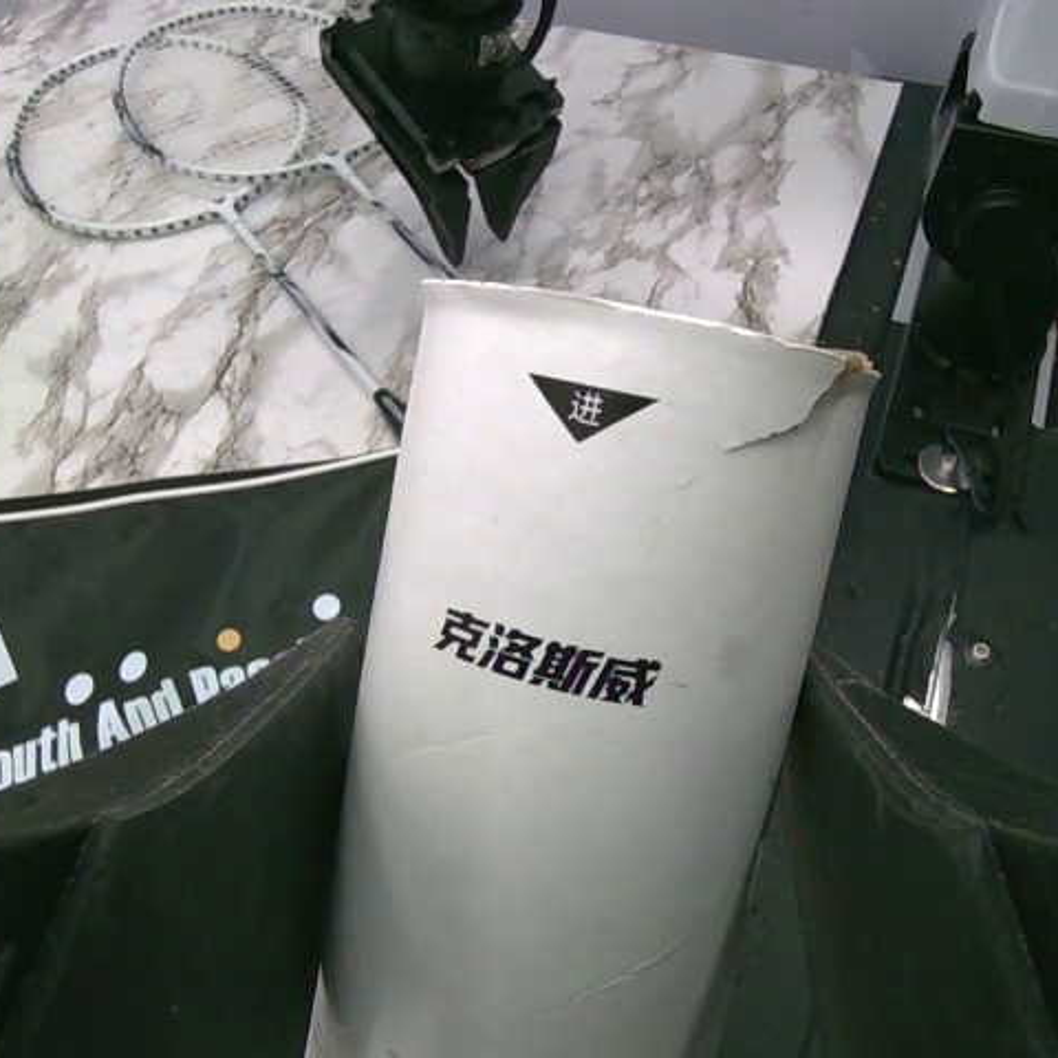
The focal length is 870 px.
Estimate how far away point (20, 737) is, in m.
0.329
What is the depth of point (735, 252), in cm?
51.9
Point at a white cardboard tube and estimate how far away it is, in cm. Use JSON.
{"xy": [620, 486], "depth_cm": 9.2}
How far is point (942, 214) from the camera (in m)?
0.368
